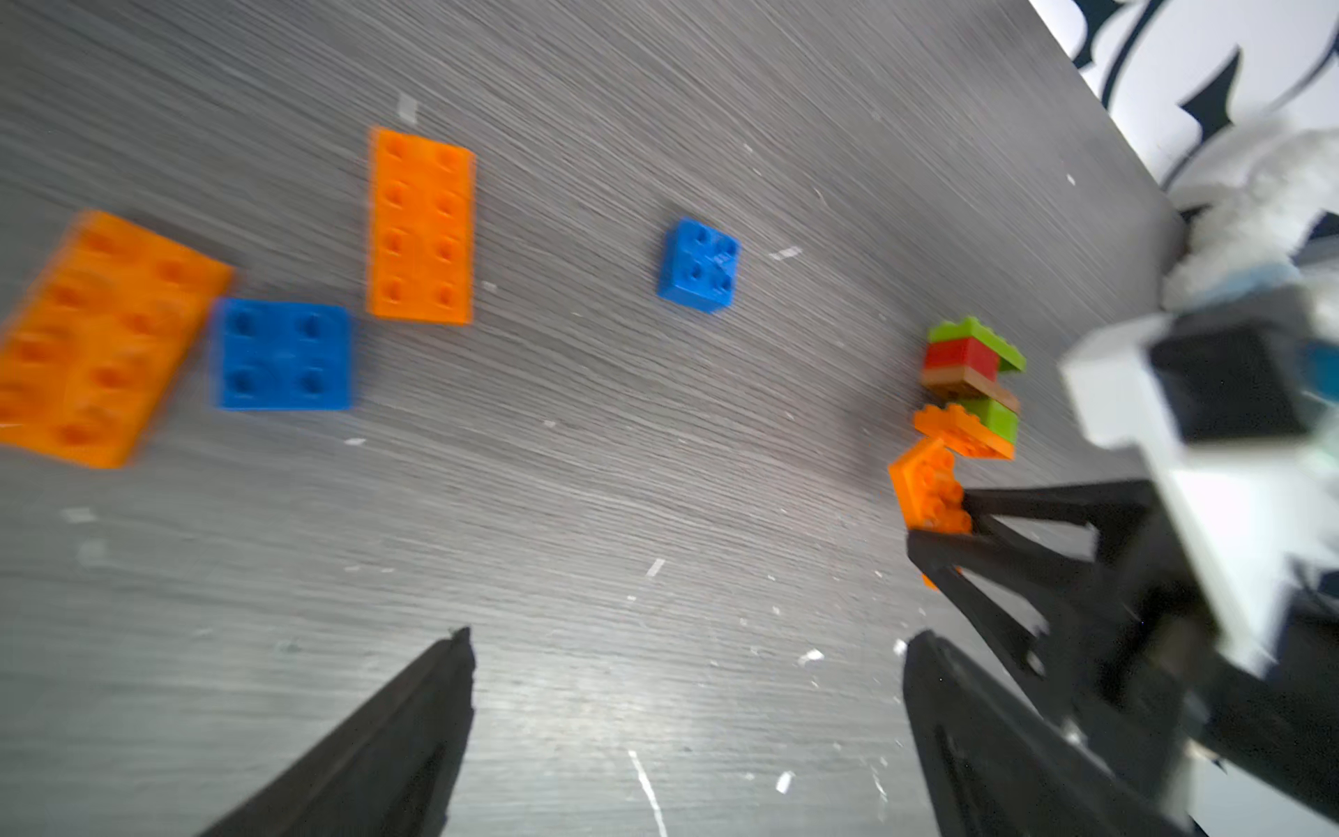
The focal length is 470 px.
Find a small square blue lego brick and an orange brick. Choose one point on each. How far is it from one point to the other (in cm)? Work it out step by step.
Small square blue lego brick: pixel (281, 344), depth ≈ 14.4 cm
Orange brick: pixel (420, 248), depth ≈ 17.0 cm
Difference across the image ≈ 4.6 cm
Depth difference = 17.0 − 14.4 = 2.6 cm
Total distance = √(difference across the image² + depth difference²) = √(4.6² + 2.6²) = 5.3 cm
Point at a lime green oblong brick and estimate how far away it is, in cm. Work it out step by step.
Location: (950, 329)
Opposite edges: (939, 324), (1025, 360)
Apparent size = √((1025 − 939)² + (360 − 324)²) = 93 px
True size ≈ 6.5 cm
Depth = focal length × true size ÷ apparent size = 470 × 6.5 ÷ 93 = 32.8 cm
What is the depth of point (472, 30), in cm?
19.2
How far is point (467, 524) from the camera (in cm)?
18.3
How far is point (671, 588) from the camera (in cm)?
22.3
